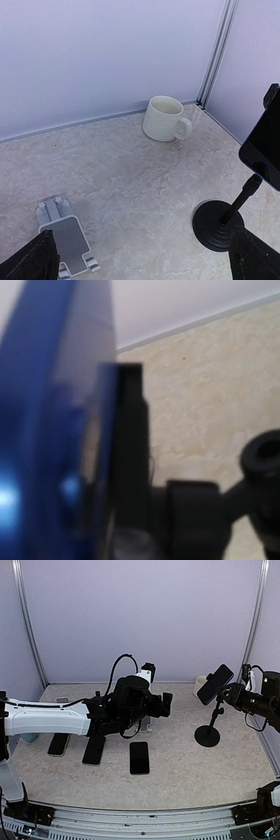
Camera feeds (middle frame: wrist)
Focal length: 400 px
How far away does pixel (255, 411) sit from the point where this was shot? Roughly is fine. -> Roughly 0.44 metres.
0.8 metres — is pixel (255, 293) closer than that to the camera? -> Yep.
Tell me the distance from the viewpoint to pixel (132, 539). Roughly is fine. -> Roughly 0.08 metres.
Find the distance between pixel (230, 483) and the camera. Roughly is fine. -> Roughly 0.41 metres.
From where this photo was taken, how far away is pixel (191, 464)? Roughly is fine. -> Roughly 0.46 metres.
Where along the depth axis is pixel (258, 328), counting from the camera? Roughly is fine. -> Roughly 0.51 metres.
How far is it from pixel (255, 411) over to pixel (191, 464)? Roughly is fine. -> Roughly 0.09 metres.
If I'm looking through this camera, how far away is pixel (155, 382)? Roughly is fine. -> Roughly 0.58 metres.
